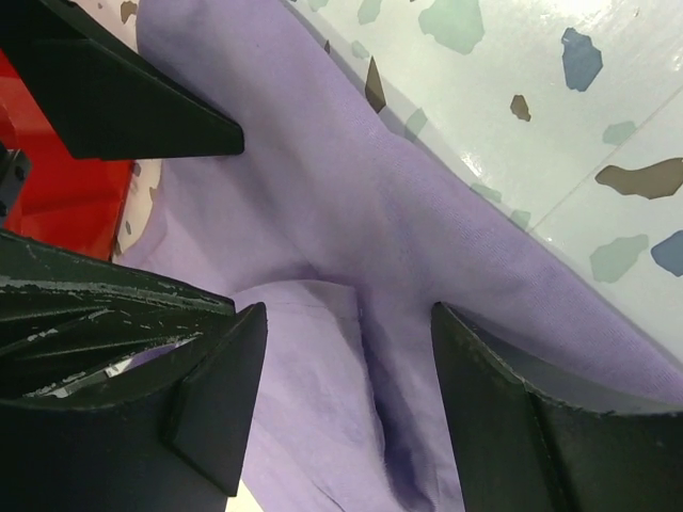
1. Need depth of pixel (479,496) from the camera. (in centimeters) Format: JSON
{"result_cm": 9.3}
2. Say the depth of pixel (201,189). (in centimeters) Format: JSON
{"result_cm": 21.5}
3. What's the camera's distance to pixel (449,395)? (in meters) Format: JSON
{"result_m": 0.119}
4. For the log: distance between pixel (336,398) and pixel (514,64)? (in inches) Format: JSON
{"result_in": 5.7}
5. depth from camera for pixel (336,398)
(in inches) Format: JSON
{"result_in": 7.3}
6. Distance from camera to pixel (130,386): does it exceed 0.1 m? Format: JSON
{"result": false}
